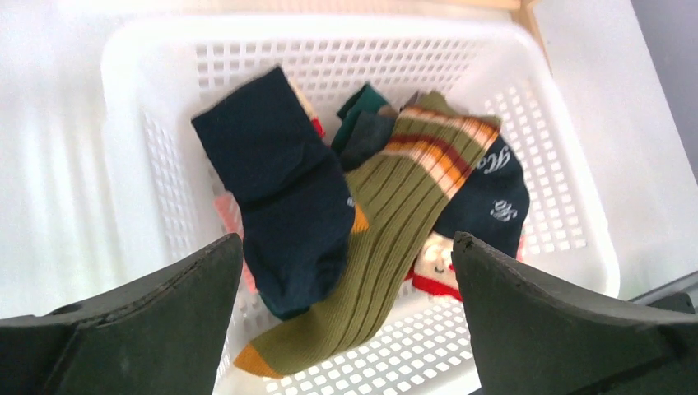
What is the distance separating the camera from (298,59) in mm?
256

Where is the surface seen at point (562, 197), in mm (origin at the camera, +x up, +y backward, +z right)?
(2, -323, 194)

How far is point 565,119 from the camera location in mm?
317

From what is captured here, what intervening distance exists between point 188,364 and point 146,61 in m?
0.175

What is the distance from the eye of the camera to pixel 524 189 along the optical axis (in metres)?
0.302

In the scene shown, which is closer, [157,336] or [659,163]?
[157,336]

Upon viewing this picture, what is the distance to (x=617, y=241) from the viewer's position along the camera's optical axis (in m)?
0.471

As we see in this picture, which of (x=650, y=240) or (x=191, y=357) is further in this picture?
(x=650, y=240)

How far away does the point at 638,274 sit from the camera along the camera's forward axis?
473 millimetres

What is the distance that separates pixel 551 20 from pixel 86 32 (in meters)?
0.579

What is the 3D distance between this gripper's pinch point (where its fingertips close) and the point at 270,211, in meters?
0.094

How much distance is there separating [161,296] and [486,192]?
0.843 ft

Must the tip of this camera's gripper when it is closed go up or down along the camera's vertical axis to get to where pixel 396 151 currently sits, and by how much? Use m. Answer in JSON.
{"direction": "up", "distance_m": 0.053}

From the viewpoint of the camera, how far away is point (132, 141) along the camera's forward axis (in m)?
0.187

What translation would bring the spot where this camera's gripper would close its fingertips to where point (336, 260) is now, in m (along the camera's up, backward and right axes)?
(-0.023, -0.085, -0.008)

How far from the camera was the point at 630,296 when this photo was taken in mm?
459

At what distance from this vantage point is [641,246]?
1.602 ft

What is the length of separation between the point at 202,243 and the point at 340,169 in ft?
0.406

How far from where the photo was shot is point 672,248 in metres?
0.514

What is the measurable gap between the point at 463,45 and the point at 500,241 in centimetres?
17.2

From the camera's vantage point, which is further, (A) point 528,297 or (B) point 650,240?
(B) point 650,240

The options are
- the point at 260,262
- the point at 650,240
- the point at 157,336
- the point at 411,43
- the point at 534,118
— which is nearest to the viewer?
the point at 157,336

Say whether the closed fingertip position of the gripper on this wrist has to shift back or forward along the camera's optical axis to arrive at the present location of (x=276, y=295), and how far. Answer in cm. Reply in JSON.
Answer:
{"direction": "forward", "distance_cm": 6.2}

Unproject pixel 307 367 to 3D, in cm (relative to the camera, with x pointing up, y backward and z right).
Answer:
(-11.8, -24.6, -3.0)

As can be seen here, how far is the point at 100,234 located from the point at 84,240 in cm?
1.1

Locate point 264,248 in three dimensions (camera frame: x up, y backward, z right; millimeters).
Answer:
(-30, -218, -53)

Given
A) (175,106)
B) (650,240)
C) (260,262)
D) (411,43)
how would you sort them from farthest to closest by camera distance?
(650,240)
(411,43)
(175,106)
(260,262)
